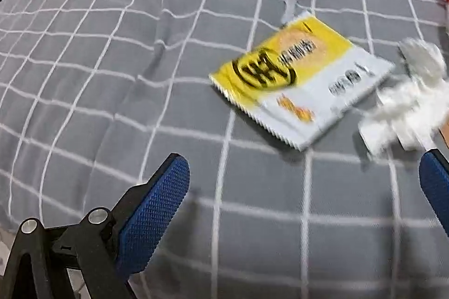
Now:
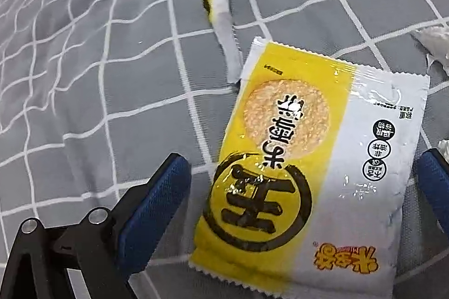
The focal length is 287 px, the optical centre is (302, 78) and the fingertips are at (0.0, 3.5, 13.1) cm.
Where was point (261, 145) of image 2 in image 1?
[282, 52]
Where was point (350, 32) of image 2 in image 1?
[361, 32]
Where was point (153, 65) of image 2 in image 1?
[241, 0]
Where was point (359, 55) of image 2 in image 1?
[359, 43]
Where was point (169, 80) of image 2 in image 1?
[248, 10]
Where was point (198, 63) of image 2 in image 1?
[268, 9]
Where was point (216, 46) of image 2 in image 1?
[282, 5]
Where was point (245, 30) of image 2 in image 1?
[302, 8]
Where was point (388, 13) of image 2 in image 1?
[390, 31]
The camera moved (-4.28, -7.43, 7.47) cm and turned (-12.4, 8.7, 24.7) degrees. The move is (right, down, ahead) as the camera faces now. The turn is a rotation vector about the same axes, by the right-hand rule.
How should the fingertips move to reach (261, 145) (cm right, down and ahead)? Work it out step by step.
Same point in image 1: (282, 52)
Lens distortion: small
Without the rotation = (282, 52) rotated by (12.4, -8.7, -24.7) degrees = (213, 9)
Shift in y = 9 − 145 = -136 px
Pixels from centre = 9 − 78 = -69 px
Depth = (focal length × move down − pixels from centre × move ahead) / shift = (287 × (-7.43) − (-69) × 7.47) / (-136) = (-2132.41 − (-515.43)) / (-136) = -1616.98 / (-136) = 11.9 cm
Right of the camera = (x − centre x) × depth / focal length = (261 − 302) × 11.9 / 287 = -1.7 cm
Down from the camera = (y − centre y) × depth / focal length = (145 − 78) × 11.9 / 287 = 2.8 cm
From the fingertips = (right, down, depth) − fingertips = (-1.7, 2.8, 11.9) − (0.0, 3.5, 13.1) = (-1.7, -0.7, -1.2) cm
Between the fingers? yes
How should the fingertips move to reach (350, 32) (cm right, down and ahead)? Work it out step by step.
Same point in image 1: (361, 32)
Lens distortion: small
Without the rotation = (361, 32) rotated by (12.4, -8.7, -24.7) degrees = (281, -45)
Shift in y = -45 − 32 = -77 px
Pixels from centre = -45 − 78 = -123 px
Depth = (focal length × move down − pixels from centre × move ahead) / shift = (287 × (-7.43) − (-123) × 7.47) / (-77) = (-2132.41 − (-918.81)) / (-77) = -1213.6 / (-77) = 15.8 cm
Right of the camera = (x − centre x) × depth / focal length = (350 − 302) × 15.8 / 287 = 2.6 cm
Down from the camera = (y − centre y) × depth / focal length = (32 − 78) × 15.8 / 287 = -2.5 cm
From the fingertips = (right, down, depth) − fingertips = (2.6, -2.5, 15.8) − (0.0, 3.5, 13.1) = (2.6, -6.0, 2.7) cm
Between the fingers? no
